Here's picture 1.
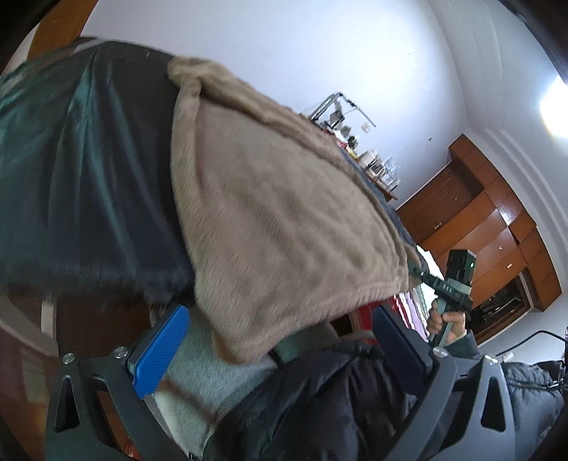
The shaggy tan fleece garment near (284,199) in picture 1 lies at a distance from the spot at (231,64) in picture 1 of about 1.73 metres.
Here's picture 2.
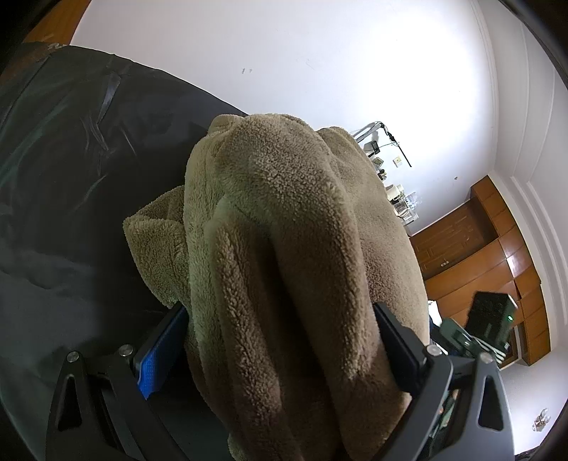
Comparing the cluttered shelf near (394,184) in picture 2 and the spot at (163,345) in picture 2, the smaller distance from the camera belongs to the spot at (163,345) in picture 2.
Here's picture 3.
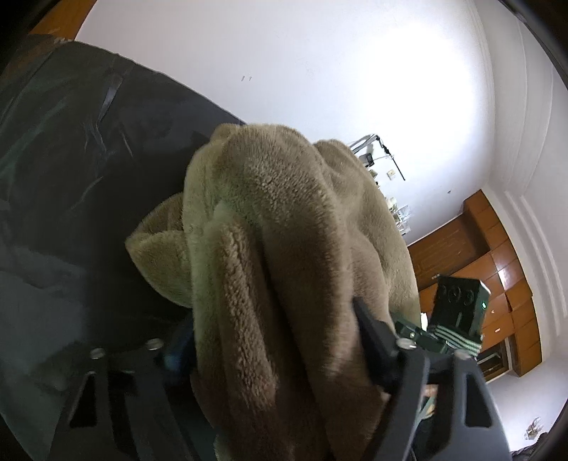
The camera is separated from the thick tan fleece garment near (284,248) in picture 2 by 0.08 metres.
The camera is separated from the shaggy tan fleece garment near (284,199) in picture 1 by 0.20 metres.
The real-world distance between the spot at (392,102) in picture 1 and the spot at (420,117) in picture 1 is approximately 0.62 metres.
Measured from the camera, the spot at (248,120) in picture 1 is 0.28 metres away.
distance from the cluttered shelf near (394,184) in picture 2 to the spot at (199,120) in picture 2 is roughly 2.56 metres
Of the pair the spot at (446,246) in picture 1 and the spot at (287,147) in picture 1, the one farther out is the spot at (446,246) in picture 1.
